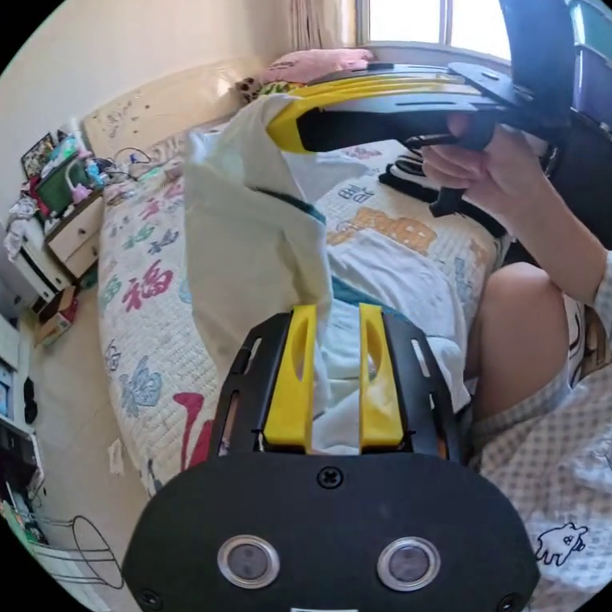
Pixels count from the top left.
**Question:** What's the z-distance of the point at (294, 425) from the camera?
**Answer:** It's about 0.066 m away.

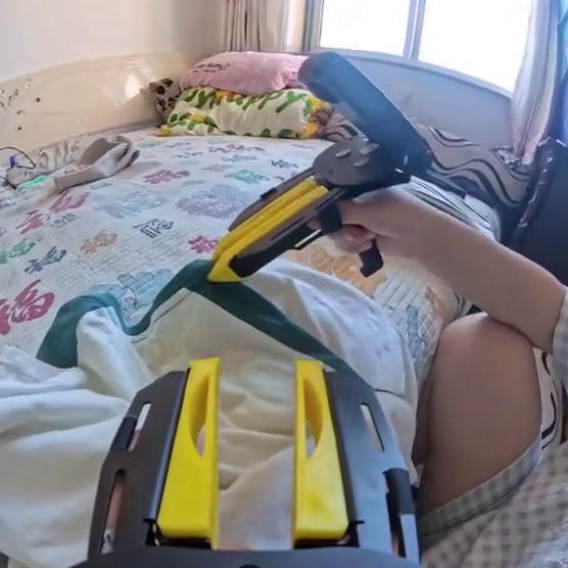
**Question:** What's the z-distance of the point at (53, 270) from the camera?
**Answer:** It's about 0.409 m away.

